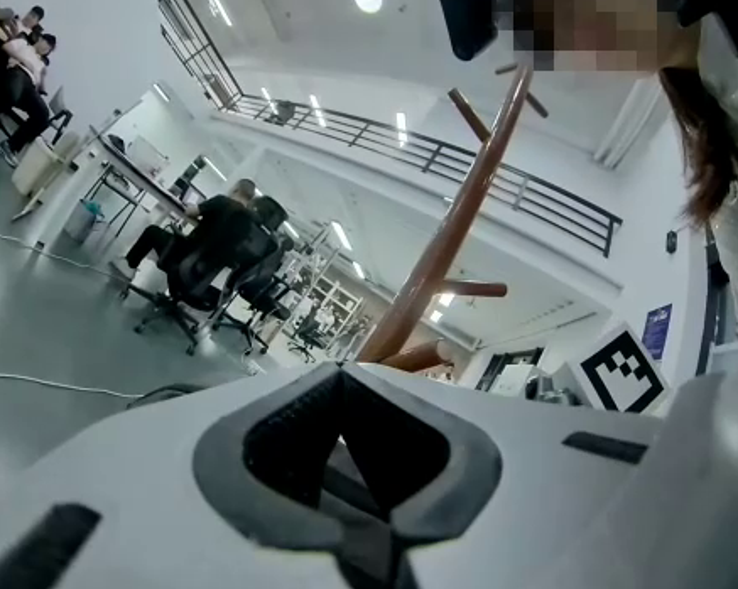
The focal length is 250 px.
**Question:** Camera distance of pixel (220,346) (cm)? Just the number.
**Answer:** 200.2

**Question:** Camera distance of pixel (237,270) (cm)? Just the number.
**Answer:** 158.9

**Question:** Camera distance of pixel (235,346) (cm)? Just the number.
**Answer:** 225.4

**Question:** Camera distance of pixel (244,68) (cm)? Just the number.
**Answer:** 555.3

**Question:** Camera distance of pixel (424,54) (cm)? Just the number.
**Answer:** 367.4

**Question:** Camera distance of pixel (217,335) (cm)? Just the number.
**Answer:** 215.7

